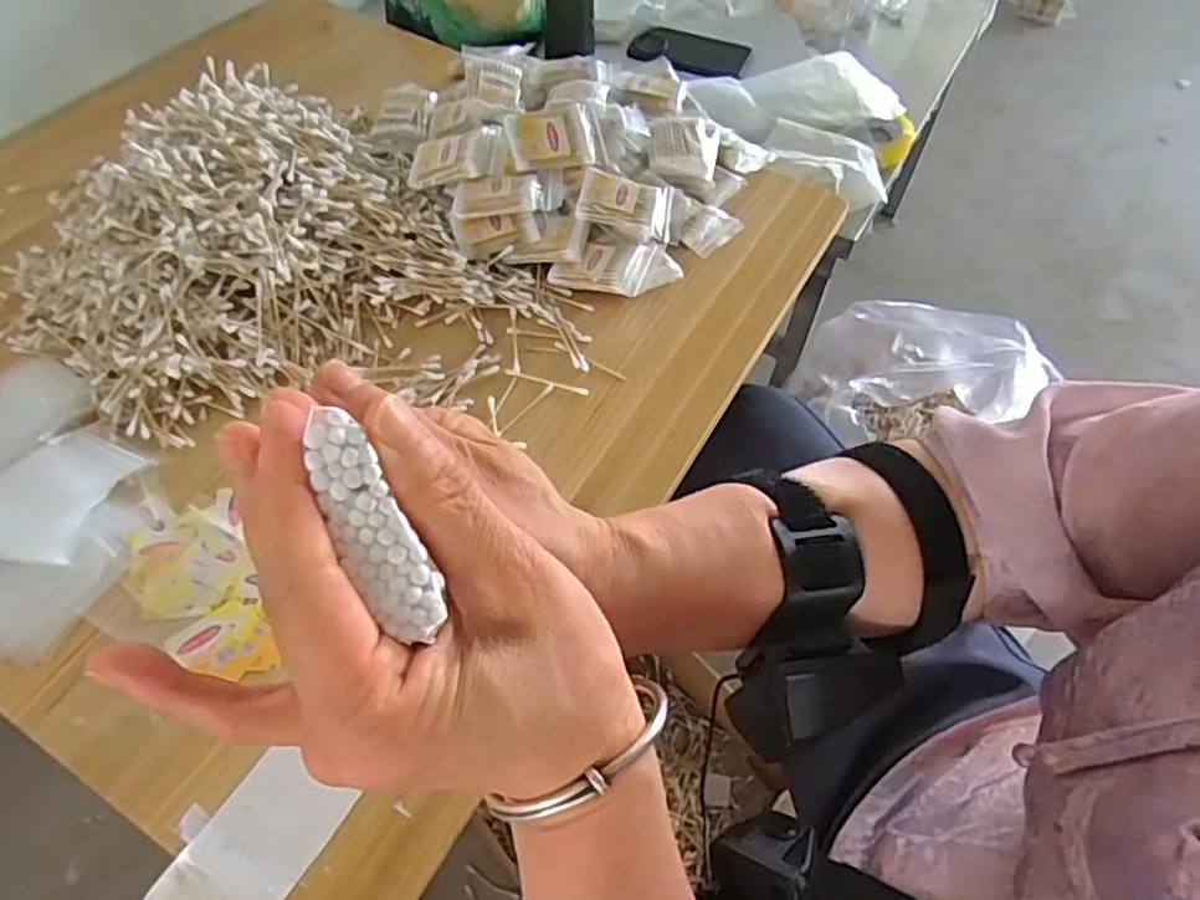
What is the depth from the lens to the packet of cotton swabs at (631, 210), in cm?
68.4
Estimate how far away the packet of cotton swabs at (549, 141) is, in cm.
68.3
